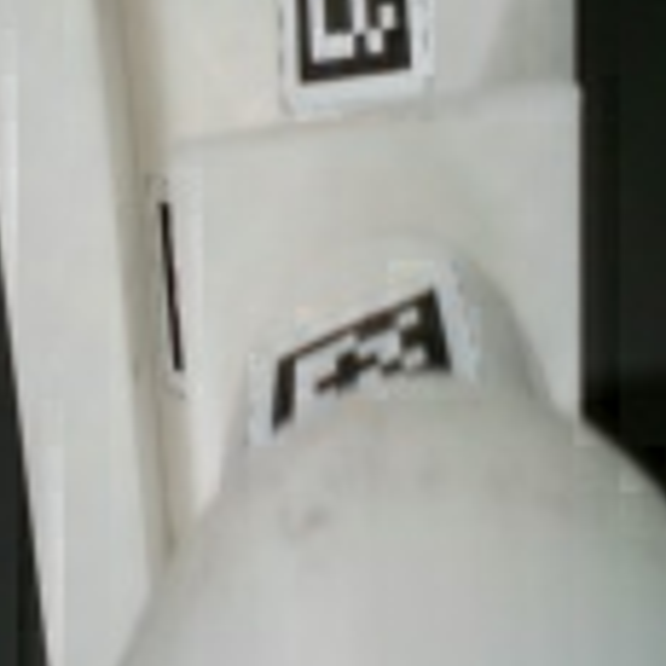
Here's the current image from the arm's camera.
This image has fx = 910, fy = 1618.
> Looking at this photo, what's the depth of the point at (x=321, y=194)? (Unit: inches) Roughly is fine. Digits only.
5
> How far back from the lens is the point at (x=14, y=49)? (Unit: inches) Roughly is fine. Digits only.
6
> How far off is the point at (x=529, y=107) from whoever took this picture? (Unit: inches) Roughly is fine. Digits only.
5
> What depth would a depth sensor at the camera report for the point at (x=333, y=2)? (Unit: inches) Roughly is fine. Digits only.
6
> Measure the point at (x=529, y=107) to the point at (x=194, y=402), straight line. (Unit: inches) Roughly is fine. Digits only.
2
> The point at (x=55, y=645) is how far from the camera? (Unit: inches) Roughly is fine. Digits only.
7
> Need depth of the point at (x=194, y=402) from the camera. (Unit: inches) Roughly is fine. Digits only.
5
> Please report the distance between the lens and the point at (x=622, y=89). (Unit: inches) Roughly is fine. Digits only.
7
